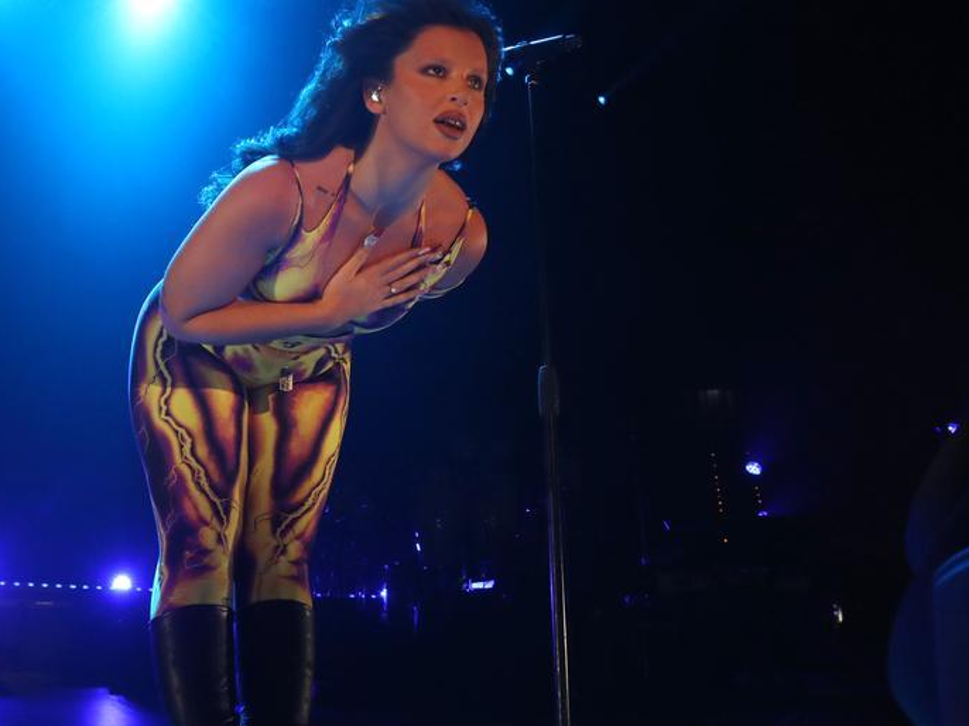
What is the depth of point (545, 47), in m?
1.683
